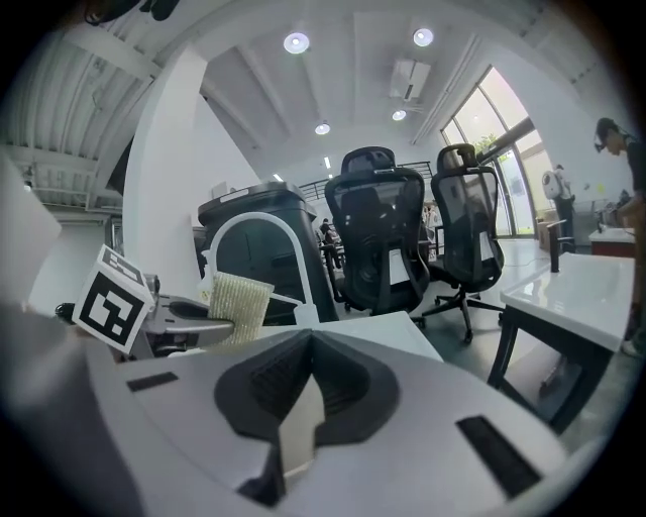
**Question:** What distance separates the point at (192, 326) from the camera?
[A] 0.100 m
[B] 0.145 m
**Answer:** B

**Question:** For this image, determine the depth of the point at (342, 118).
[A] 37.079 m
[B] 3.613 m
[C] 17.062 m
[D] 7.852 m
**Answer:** B

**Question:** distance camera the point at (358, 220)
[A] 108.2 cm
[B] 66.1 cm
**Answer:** B

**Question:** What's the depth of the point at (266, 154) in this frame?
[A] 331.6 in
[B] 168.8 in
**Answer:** B

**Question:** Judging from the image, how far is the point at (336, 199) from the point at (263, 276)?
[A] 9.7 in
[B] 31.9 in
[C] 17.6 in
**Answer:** C

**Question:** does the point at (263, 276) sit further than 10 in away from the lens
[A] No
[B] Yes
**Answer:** B

